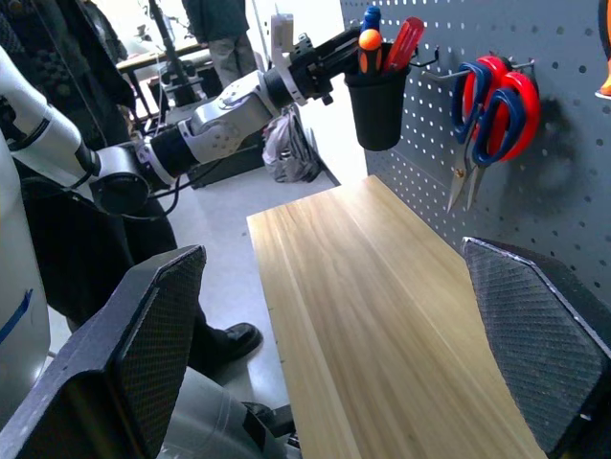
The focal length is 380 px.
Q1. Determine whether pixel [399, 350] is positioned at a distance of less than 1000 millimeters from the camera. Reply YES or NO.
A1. YES

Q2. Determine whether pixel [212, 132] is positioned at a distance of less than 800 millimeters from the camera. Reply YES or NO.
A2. YES

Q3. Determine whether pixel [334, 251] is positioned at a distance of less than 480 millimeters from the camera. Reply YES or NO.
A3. NO

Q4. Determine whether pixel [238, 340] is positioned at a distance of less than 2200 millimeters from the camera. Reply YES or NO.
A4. YES

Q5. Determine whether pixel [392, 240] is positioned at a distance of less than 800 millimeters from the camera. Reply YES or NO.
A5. YES

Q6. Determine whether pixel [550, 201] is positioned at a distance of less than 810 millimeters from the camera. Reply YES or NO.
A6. YES

